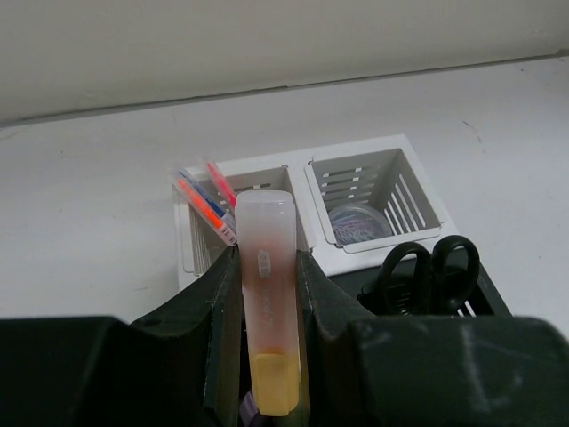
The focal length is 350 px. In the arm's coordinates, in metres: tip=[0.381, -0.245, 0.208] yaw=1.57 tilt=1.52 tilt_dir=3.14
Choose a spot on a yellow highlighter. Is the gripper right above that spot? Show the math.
Yellow highlighter: pixel (265, 213)
Going straight down, the gripper lands at: (273, 256)
Gap right in the image ≈ -0.003 m
Gap up in the image ≈ 0.006 m
Image right, in the arm's axes = (cos(yaw), sin(yaw)) = (cos(1.57), sin(1.57)) = (0.001, 1.000)
Image up, in the arm's axes = (-sin(yaw), cos(yaw)) = (-1.000, 0.001)
Move = gap right · image right + gap up · image up = -0.003 · (0.001, 1.000) + 0.006 · (-1.000, 0.001) = (-0.006, -0.003) m
Target = tip + move = (0.381, -0.245) + (-0.006, -0.003) = (0.375, -0.248) m
Distance to move = √((-0.006)² + (-0.003)²) = 0.007 m
Lined up (within 0.02 m)? 0.007 < 0.02, so yes
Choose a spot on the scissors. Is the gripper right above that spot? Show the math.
Scissors: pixel (436, 289)
Going straight down, the gripper lands at: (273, 256)
Gap right in the image ≈ 0.094 m
Gap up in the image ≈ 0.011 m (measured parallel to the ground, though from here the point appears below the landing spot)
Image right, in the arm's axes = (cos(yaw), sin(yaw)) = (cos(1.57), sin(1.57)) = (0.001, 1.000)
Image up, in the arm's axes = (-sin(yaw), cos(yaw)) = (-1.000, 0.001)
Move = gap right · image right + gap up · image up = 0.094 · (0.001, 1.000) + 0.011 · (-1.000, 0.001) = (-0.011, 0.094) m
Target = tip + move = (0.381, -0.245) + (-0.011, 0.094) = (0.370, -0.151) m
Distance to move = √((-0.011)² + 0.094²) = 0.095 m
Lined up (within 0.02 m)? 0.095 ≥ 0.02, so no
